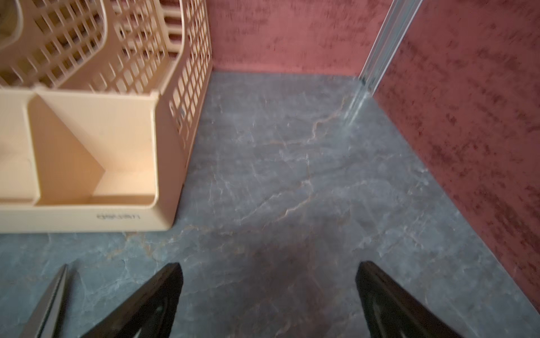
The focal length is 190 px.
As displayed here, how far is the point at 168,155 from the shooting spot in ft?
0.537

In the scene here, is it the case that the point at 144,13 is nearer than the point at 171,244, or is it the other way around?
the point at 171,244

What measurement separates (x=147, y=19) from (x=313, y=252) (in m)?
0.387

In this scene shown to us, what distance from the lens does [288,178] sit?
9.10 inches

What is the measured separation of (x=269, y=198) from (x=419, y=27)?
0.375 m

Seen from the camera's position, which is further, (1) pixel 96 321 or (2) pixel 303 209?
(2) pixel 303 209

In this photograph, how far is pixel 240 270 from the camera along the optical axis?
0.167 metres

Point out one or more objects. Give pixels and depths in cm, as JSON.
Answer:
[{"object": "tall tan file organiser", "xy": [87, 147], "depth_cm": 16.9}]

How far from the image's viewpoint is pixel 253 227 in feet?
0.625

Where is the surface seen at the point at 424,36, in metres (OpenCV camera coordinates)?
(0.262, -0.200, 0.313)

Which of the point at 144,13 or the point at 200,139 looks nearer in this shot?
the point at 200,139

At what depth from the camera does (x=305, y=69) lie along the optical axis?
41.0 centimetres

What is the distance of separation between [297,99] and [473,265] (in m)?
0.292

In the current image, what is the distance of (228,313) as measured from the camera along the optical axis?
148mm

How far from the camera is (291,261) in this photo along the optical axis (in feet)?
0.573

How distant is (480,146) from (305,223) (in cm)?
27.0

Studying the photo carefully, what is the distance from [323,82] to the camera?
38.7 cm

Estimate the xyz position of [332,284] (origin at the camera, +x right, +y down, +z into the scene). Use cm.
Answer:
(5.8, 9.6, 16.6)
